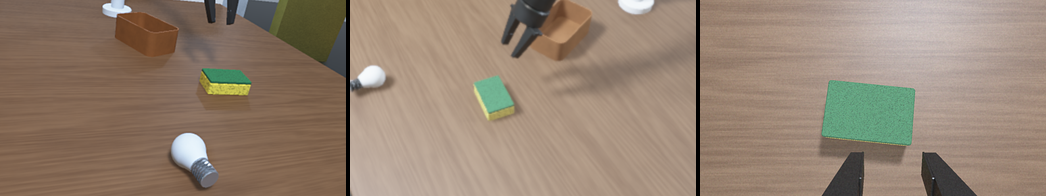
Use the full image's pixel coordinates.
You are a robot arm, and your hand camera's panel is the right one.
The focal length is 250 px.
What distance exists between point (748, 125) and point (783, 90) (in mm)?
53

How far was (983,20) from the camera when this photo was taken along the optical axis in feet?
0.984

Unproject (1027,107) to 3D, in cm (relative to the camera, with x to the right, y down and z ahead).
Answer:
(17.3, 1.1, 27.9)

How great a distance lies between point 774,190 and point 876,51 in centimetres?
18.8

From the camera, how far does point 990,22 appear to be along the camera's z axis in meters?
0.299

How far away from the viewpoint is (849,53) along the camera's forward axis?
290 mm

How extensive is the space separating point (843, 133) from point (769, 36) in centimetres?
15.2

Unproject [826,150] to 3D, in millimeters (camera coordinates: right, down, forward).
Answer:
(-50, 58, 268)

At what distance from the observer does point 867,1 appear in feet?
0.995

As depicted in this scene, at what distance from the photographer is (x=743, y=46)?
0.290 meters

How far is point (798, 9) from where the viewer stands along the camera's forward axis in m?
0.300

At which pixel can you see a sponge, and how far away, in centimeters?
(869, 113), 24.5 centimeters

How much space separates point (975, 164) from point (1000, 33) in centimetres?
15.7

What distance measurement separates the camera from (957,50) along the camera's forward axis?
0.958 feet

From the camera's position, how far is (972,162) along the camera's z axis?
26.7cm
